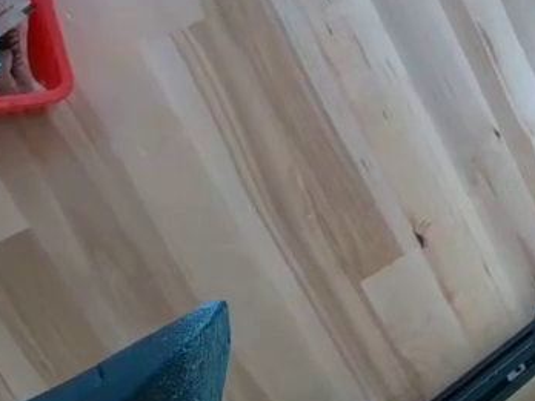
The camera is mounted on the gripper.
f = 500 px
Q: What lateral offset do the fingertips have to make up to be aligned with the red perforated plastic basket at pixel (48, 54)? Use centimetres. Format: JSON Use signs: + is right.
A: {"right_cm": -14.5}
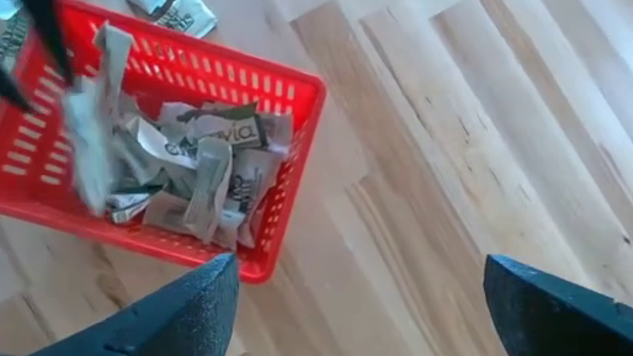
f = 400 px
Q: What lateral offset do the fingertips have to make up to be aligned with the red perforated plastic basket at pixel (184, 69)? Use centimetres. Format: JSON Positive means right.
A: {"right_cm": -9.3}
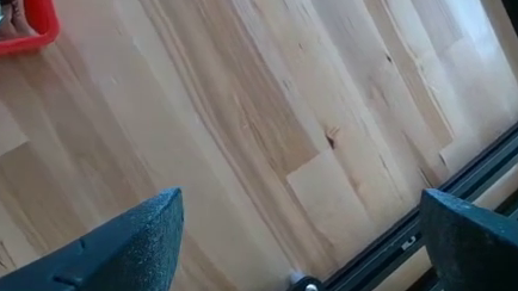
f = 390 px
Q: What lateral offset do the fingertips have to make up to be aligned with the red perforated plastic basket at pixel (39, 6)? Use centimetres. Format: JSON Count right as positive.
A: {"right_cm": -14.5}
